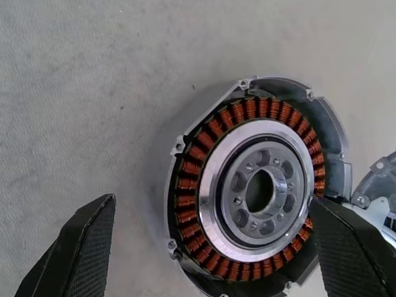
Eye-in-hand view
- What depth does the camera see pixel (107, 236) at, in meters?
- It's 0.092 m away.
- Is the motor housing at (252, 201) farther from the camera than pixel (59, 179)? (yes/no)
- yes
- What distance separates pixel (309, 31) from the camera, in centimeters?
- Maybe 18.9 cm.
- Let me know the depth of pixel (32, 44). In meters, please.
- Depth: 0.109 m.
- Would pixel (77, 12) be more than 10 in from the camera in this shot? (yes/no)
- no
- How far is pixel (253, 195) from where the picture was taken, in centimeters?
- Its depth is about 14.6 cm.
